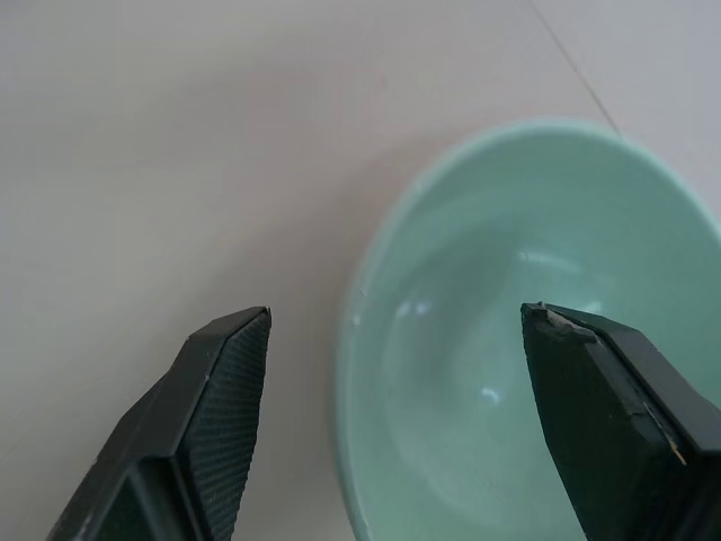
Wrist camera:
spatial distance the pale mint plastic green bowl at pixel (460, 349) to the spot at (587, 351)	6.4 centimeters
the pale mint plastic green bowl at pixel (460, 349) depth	13.5 centimeters
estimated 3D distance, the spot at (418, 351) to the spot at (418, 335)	0.5 centimeters
